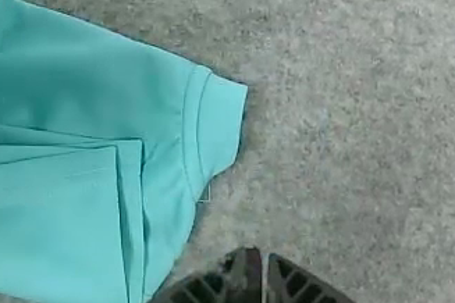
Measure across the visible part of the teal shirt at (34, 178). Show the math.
True size ≈ 13.5 cm
Edges: (5, 294), (76, 18)
Size in the image = √((76 - 5)² + (294 - 18)²) = 285 px
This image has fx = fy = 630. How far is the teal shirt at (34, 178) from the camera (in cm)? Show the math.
Distance from the camera = focal length × true size / size in the image = 630 × 13.5 / 285 = 29.8 cm
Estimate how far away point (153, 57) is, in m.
0.315
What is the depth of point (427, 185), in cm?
36.5
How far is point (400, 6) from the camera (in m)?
0.386
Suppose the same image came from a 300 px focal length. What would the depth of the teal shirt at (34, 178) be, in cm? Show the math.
Distance from the camera = focal length × true size / size in the image = 300 × 13.5 / 285 = 14.2 cm
